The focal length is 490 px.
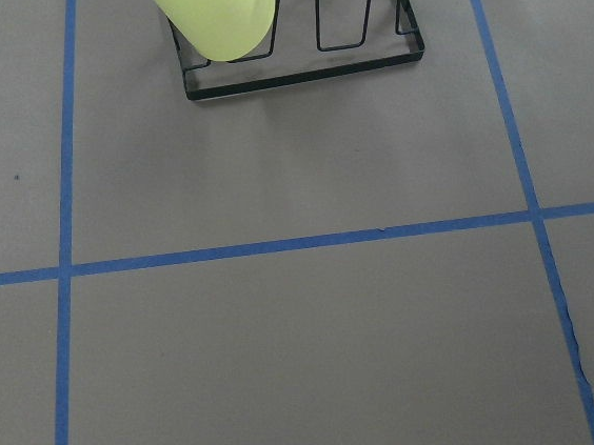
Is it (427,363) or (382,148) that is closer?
(427,363)

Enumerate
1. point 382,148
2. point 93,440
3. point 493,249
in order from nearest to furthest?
point 93,440 < point 493,249 < point 382,148

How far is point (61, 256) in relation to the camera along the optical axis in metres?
0.415

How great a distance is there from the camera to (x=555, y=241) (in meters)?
0.415

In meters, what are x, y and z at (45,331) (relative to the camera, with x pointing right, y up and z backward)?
(-0.204, -0.089, -0.397)

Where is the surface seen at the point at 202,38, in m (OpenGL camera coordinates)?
(-0.067, 0.132, -0.351)

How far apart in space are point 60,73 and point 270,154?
8.57 inches

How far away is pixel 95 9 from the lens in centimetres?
48.6

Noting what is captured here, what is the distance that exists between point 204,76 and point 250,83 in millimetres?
45

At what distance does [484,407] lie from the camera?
37.7 cm

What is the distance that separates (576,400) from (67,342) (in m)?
0.406

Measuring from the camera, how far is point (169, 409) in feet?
1.245

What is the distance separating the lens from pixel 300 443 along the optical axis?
371mm

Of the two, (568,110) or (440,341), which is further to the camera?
(568,110)

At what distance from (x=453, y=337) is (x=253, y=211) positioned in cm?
19.6

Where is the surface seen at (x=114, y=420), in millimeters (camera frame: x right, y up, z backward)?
(-141, -153, -377)

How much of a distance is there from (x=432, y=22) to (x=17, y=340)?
47.0 cm

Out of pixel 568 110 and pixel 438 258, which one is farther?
pixel 568 110

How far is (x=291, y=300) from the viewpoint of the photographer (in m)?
0.403

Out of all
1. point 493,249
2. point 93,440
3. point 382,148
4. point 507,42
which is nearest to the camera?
point 93,440

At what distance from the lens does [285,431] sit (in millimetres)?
374

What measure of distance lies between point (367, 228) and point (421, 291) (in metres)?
0.070

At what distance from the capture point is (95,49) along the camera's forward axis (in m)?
0.473
